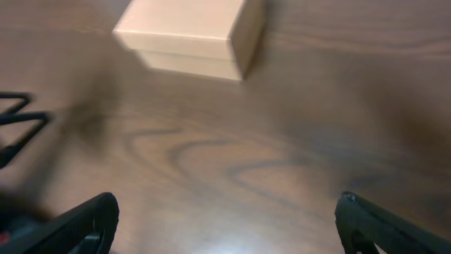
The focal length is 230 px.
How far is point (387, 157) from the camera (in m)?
0.28
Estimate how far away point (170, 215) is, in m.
0.32
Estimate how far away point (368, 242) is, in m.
0.07
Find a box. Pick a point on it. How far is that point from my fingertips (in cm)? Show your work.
Where the fingertips would meet: pixel (222, 210), depth ≈ 9.5 cm
Box: pixel (190, 36), depth ≈ 30.2 cm
Ahead = object depth - fingertip depth = 30.2 - 9.5 = 20.7 cm
Right of the fingertips ≈ -4.3 cm
Down from the fingertips ≈ -15.4 cm
Total distance = √(ahead² + right² + down²) = √(20.7² + (-4.3)² + (-15.4)²) = 26.2 cm
